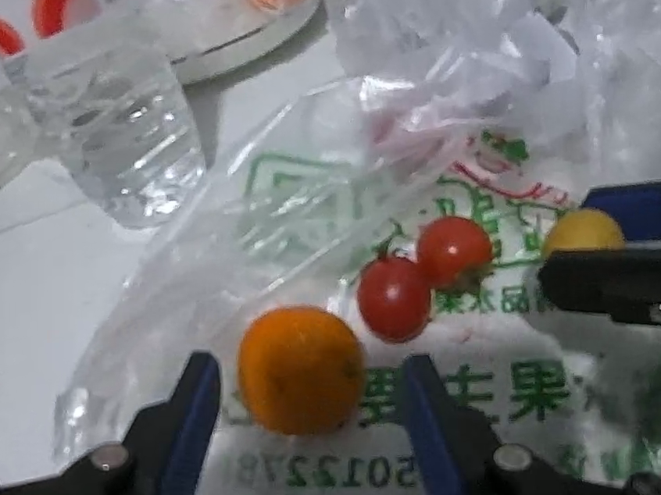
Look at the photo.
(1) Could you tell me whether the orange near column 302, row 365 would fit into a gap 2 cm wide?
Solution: no
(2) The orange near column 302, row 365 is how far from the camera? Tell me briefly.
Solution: Depth: 13.2 cm.
